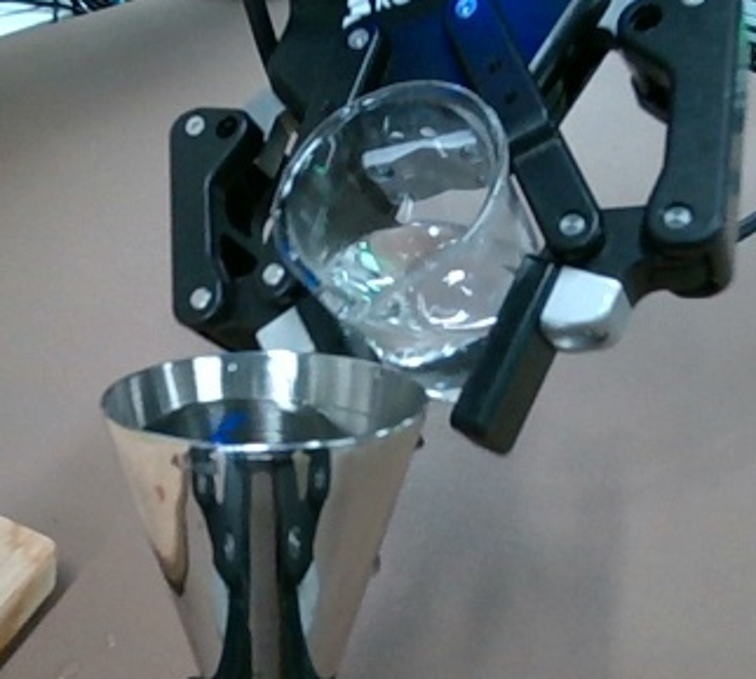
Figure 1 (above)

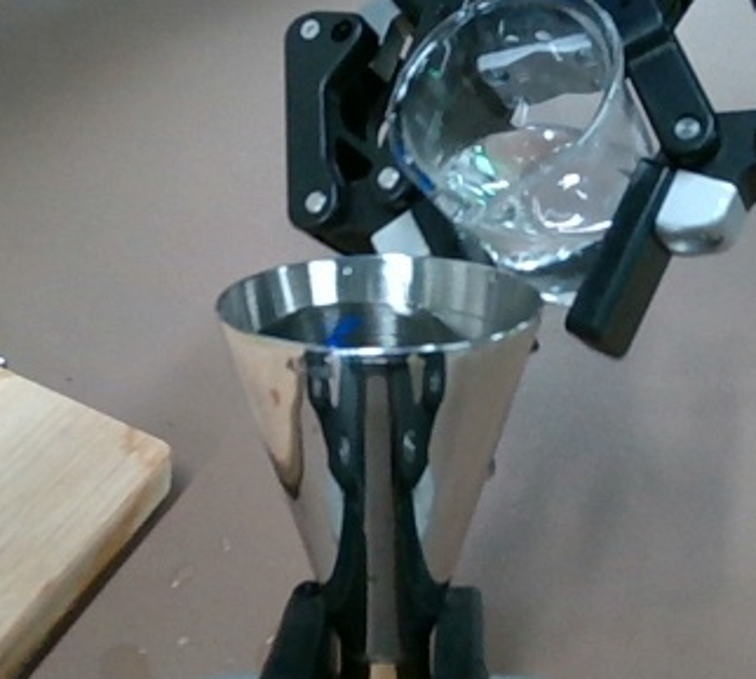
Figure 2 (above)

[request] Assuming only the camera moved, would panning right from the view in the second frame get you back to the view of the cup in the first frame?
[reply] yes
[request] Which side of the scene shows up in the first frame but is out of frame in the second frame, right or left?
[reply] right
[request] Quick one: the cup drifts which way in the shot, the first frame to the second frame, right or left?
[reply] right
